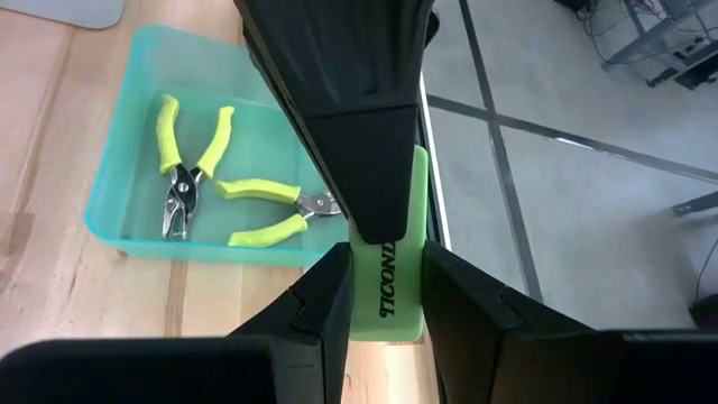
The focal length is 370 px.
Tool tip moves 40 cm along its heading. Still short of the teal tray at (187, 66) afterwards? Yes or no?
No.
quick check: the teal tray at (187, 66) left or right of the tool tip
Left.
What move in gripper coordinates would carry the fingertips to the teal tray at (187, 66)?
Left: 16.4 cm, up: 5.3 cm and forward: 25.6 cm.
